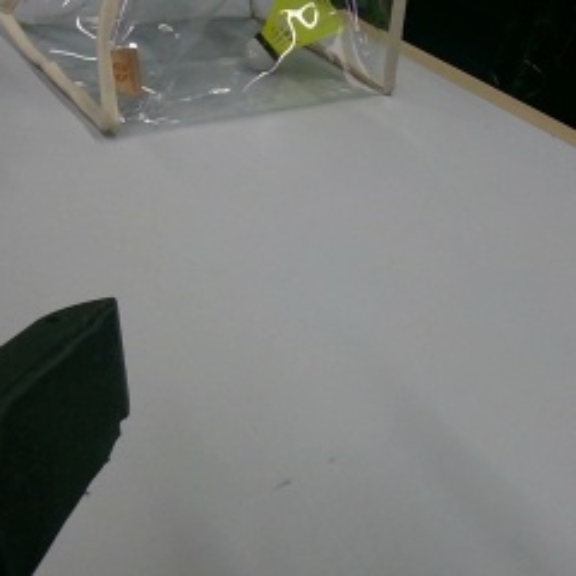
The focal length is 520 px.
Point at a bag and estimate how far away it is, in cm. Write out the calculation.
Pixel: (178, 61)
Endpoints: (37, 68), (394, 68)
Span in the image = 394 - 37 = 357 px
Physical span ≈ 27.2 cm
Depth = focal length · physical span / span in the image = 520 · 27.2 / 357 = 39.6 cm
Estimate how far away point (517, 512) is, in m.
0.181
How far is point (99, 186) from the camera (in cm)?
28.1
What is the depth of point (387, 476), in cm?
18.4
